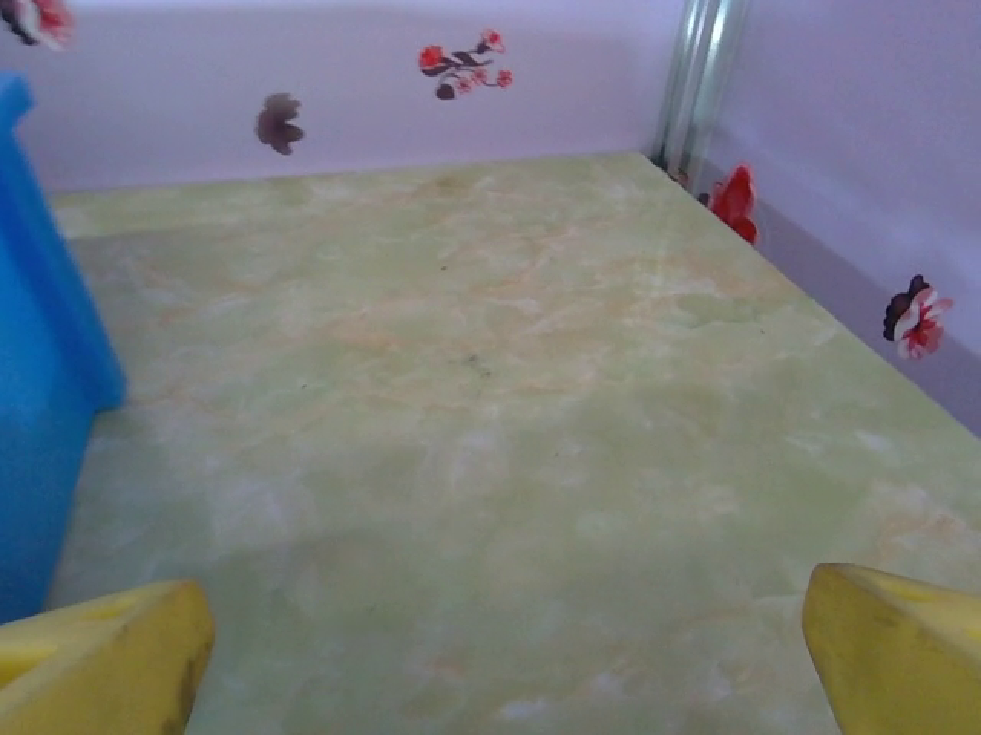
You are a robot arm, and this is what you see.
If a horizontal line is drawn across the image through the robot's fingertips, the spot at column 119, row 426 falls above it.
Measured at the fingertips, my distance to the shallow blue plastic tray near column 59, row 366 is 19.3 centimetres.
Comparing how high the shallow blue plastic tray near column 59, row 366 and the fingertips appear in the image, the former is higher.
